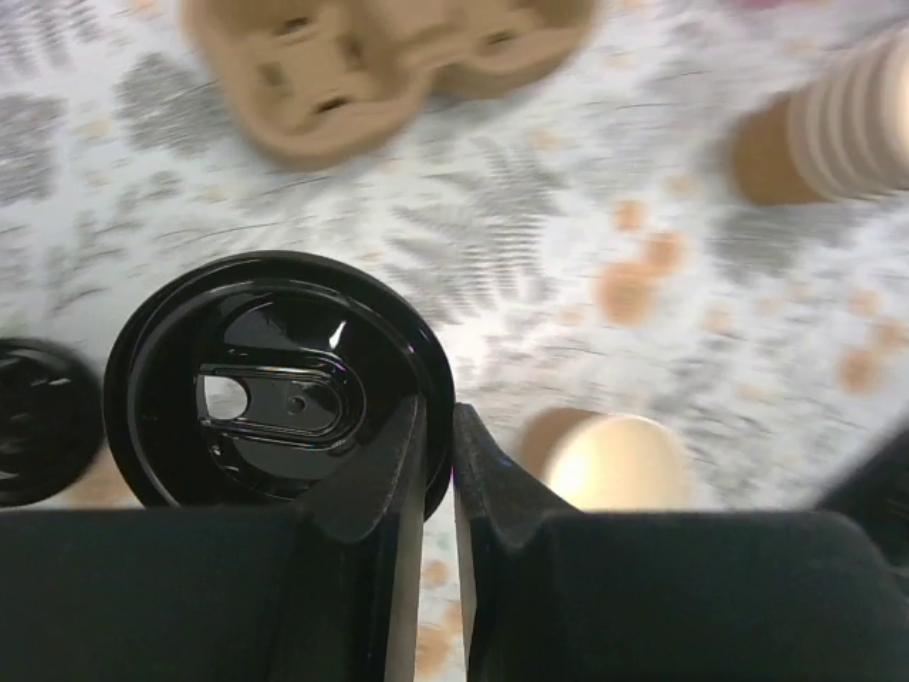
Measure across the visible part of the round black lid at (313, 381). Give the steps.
Actual size ≈ 9.0 cm
Edge pixels: (106, 373), (452, 388)
Size in the image = √((452 - 106)² + (388 - 373)²) = 346 px
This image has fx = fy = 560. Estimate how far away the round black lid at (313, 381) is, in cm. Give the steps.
Distance from the camera = focal length × actual size / size in the image = 560 × 9.0 / 346 = 14.6 cm
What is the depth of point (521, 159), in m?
0.373
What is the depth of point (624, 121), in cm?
38.6
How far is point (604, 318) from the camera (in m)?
0.395
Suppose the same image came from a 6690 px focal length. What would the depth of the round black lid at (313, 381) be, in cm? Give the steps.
Distance from the camera = focal length × actual size / size in the image = 6690 × 9.0 / 346 = 174.0 cm
